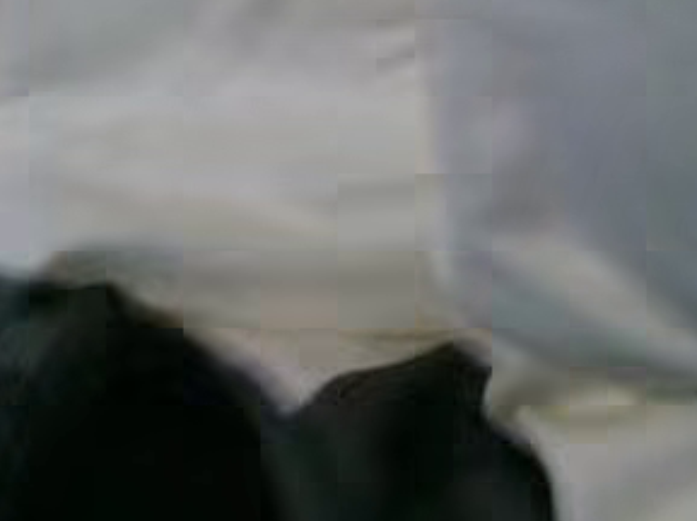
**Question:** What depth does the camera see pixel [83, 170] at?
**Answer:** 114mm

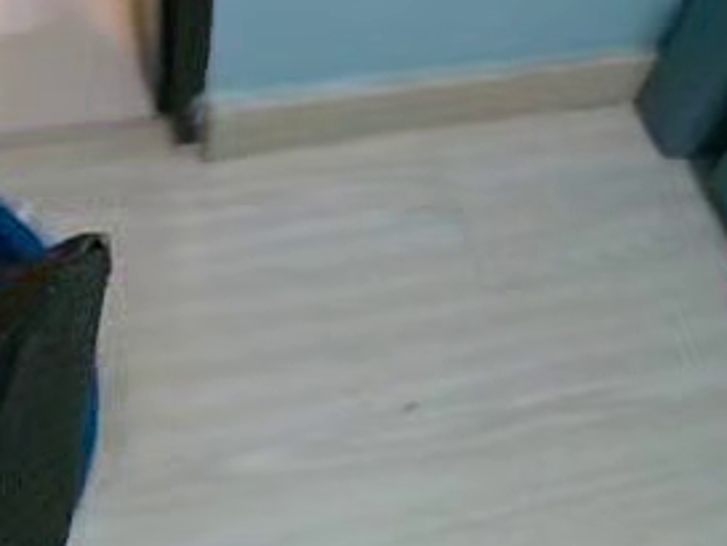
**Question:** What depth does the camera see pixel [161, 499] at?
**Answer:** 768mm

